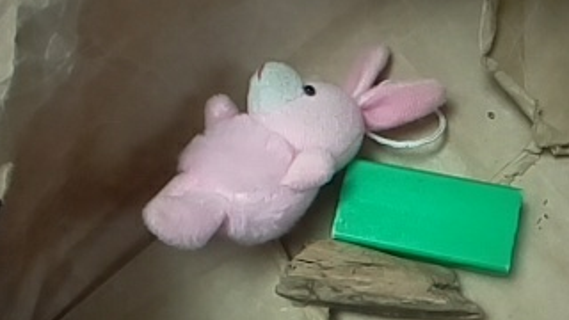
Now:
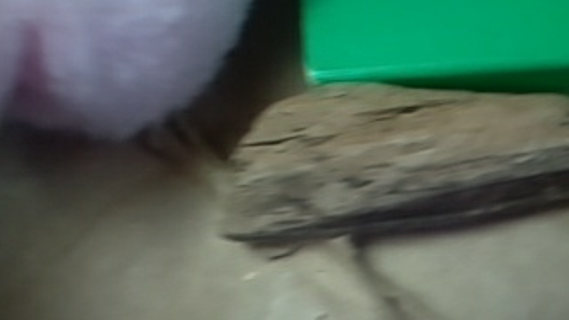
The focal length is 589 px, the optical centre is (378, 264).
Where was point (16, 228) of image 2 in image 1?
[183, 257]
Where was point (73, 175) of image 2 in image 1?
[216, 240]
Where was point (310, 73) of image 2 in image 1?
[333, 232]
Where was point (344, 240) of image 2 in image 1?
[326, 309]
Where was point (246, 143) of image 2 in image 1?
[296, 258]
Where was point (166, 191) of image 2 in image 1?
[255, 260]
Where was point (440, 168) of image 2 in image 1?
[371, 293]
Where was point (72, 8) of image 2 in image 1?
[242, 210]
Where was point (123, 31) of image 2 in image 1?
[258, 219]
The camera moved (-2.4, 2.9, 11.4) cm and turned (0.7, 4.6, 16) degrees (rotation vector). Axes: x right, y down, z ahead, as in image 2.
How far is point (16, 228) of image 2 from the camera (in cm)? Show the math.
Match in image 1: (183, 257)
Lens distortion: too large to triangulate
Estimated depth ≈ 10.3 cm
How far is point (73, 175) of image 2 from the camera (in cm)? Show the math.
Match in image 1: (216, 240)
Lens distortion: too large to triangulate
Estimated depth ≈ 10.4 cm
